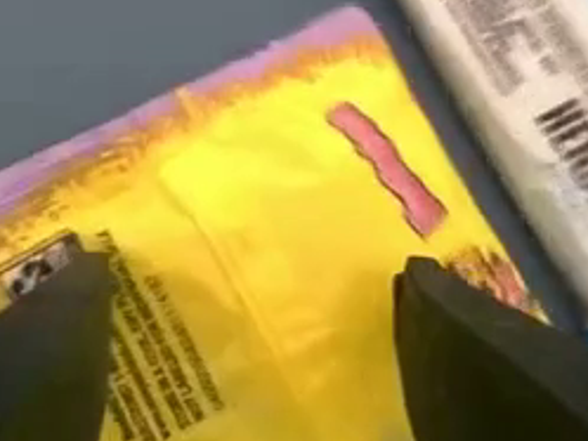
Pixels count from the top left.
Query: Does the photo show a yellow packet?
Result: Yes.
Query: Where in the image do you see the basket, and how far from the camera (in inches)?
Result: Basket not visible.
